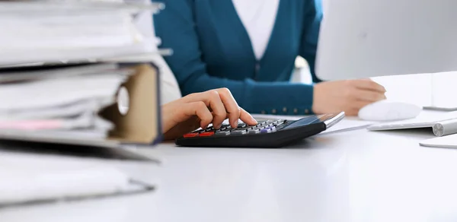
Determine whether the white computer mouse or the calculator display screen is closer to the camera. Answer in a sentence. Of the white computer mouse and the calculator display screen, nearest the camera position is the calculator display screen.
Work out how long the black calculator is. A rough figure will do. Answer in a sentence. In the real world, the longest dimension of the black calculator is about 19 centimetres.
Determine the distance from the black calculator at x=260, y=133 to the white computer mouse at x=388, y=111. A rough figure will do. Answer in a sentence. The straight-line distance between the black calculator at x=260, y=133 and the white computer mouse at x=388, y=111 is 36 centimetres.
